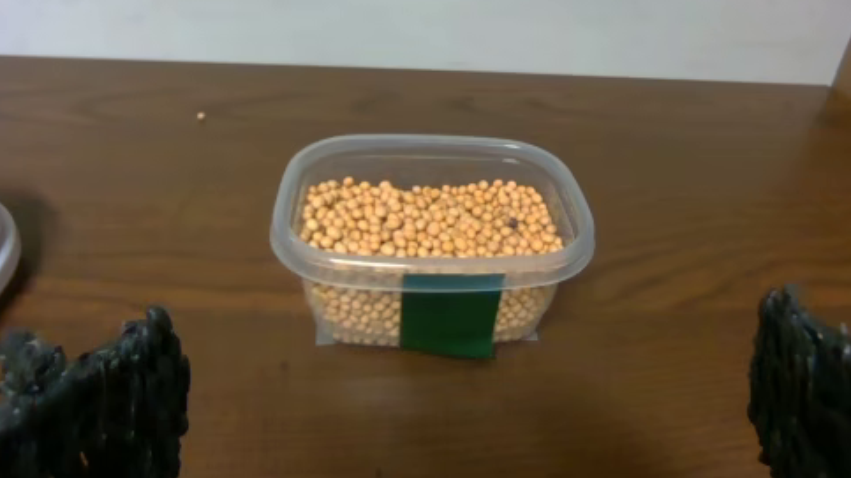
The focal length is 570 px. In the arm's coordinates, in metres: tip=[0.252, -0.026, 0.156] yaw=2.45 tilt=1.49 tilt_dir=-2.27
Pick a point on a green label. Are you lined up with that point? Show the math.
Green label: at (446, 316)
Where the gripper would land if lowered straight down: below the image
Offset right in the image ≈ 0.005 m
Offset up in the image ≈ 0.134 m
Image right, in the arm's axes = (cos(yaw), sin(yaw)) = (cos(2.45), sin(2.45)) = (-0.770, 0.638)
Image up, in the arm's axes = (-sin(yaw), cos(yaw)) = (-0.638, -0.770)
Move = offset right × image right + offset up × image up = 0.005 × (-0.770, 0.638) + 0.134 × (-0.638, -0.770) = (-0.089, -0.100) m
Goal = tip + move = (0.252, -0.026) + (-0.089, -0.100) = (0.163, -0.126) m
Length of the move = √((-0.089)² + (-0.100)²) = 0.134 m
Lined up (within 0.02 m)? 0.134 ≥ 0.02, so no
